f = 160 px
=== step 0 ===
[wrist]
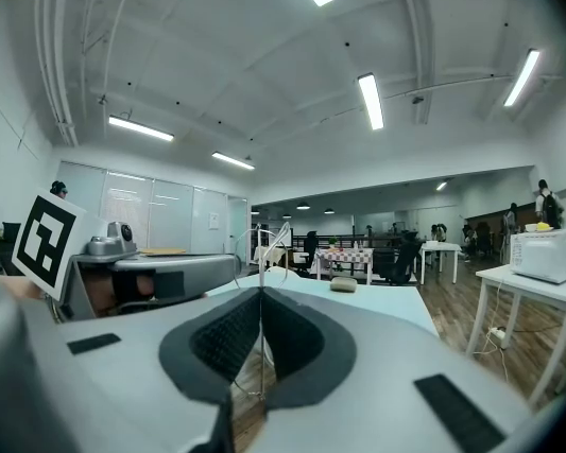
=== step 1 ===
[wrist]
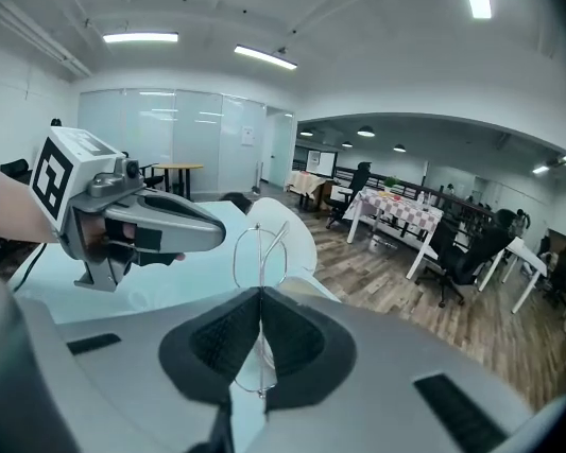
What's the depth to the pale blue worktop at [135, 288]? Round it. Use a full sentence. The pale blue worktop at [135, 288] is at a depth of 24 centimetres.
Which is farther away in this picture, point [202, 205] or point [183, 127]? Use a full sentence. Between point [202, 205] and point [183, 127], the one lying at greater depth is point [183, 127].
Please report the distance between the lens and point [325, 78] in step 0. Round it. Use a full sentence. The z-distance from the camera to point [325, 78] in step 0 is 204 centimetres.
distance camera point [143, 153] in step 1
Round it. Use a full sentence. The estimated depth of point [143, 153] in step 1 from the camera is 238 centimetres.
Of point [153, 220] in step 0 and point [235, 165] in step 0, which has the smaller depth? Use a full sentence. In the depth comparison of point [153, 220] in step 0 and point [235, 165] in step 0, the closer one is point [153, 220] in step 0.
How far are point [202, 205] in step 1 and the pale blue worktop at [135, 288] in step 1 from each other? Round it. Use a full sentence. distance from point [202, 205] in step 1 to the pale blue worktop at [135, 288] in step 1 is roughly 51 centimetres
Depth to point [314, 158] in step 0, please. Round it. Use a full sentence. The range from the camera to point [314, 158] in step 0 is 408 centimetres.
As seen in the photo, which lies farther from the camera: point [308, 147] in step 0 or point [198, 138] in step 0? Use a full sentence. Of point [308, 147] in step 0 and point [198, 138] in step 0, the more remote from the camera is point [308, 147] in step 0.
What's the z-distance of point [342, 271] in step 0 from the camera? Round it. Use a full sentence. The distance from the camera to point [342, 271] in step 0 is 397 centimetres.
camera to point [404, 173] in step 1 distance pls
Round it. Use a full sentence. Seen from the camera, point [404, 173] in step 1 lies at a depth of 448 centimetres.
